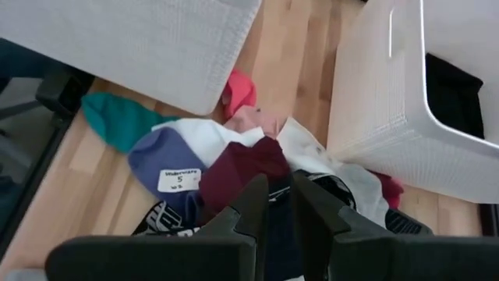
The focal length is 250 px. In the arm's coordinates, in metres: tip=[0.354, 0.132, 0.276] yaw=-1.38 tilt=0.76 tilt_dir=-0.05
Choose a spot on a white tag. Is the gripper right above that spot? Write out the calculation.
White tag: at (179, 180)
Where the gripper would land: (218, 222)
Gap right in the picture ≈ -0.055 m
Gap up in the picture ≈ 0.046 m
Picture right, in the arm's axes = (cos(yaw), sin(yaw)) = (cos(-1.38), sin(-1.38)) = (0.190, -0.982)
Picture up, in the arm's axes = (-sin(yaw), cos(yaw)) = (0.982, 0.190)
Move = gap right × picture right + gap up × picture up = -0.055 × (0.190, -0.982) + 0.046 × (0.982, 0.190) = (0.035, 0.063) m
New position = tip + move = (0.354, 0.132) + (0.035, 0.063) = (0.389, 0.195) m
Length of the move = √(0.035² + 0.063²) = 0.072 m
Lined up (within 0.02 m)? 0.072 ≥ 0.02, so no
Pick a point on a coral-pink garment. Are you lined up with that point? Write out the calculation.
Coral-pink garment: at (250, 118)
Where the gripper would land: (218, 222)
Gap right in the picture ≈ 0.039 m
Gap up in the picture ≈ 0.151 m
Picture right, in the arm's axes = (cos(yaw), sin(yaw)) = (cos(-1.38), sin(-1.38)) = (0.190, -0.982)
Picture up, in the arm's axes = (-sin(yaw), cos(yaw)) = (0.982, 0.190)
Move = gap right × picture right + gap up × picture up = 0.039 × (0.190, -0.982) + 0.151 × (0.982, 0.190) = (0.156, -0.010) m
New position = tip + move = (0.354, 0.132) + (0.156, -0.010) = (0.510, 0.122) m
Length of the move = √(0.156² + (-0.010)²) = 0.156 m
Lined up (within 0.02 m)? 0.156 ≥ 0.02, so no
